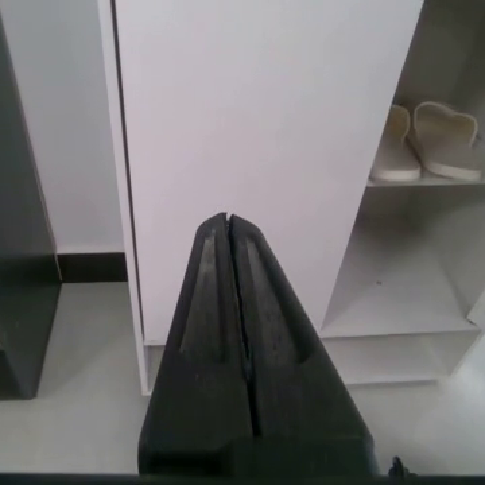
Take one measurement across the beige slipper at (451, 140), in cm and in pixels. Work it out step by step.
Actual span ≈ 7.7 cm
Opposite edges: (410, 140), (474, 140)
Span in the image = 474 − 410 = 64 px
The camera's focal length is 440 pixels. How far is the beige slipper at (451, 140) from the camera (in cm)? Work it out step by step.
Depth = focal length × actual span ÷ span in the image = 440 × 7.7 ÷ 64 = 52.9 cm
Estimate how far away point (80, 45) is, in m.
0.538
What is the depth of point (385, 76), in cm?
34.0
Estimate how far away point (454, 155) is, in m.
0.486
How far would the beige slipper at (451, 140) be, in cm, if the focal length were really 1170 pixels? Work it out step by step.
Depth = focal length × actual span ÷ span in the image = 1170 × 7.7 ÷ 64 = 140.8 cm
